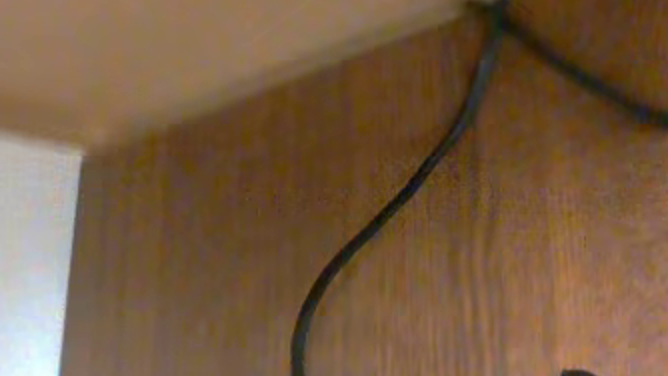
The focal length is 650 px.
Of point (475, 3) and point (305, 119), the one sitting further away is point (305, 119).
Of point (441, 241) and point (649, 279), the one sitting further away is point (441, 241).
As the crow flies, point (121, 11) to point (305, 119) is 13cm.
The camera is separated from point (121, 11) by 36cm.
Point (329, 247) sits 38cm from the camera.
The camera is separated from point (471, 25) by 35cm.
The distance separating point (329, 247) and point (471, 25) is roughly 15cm.
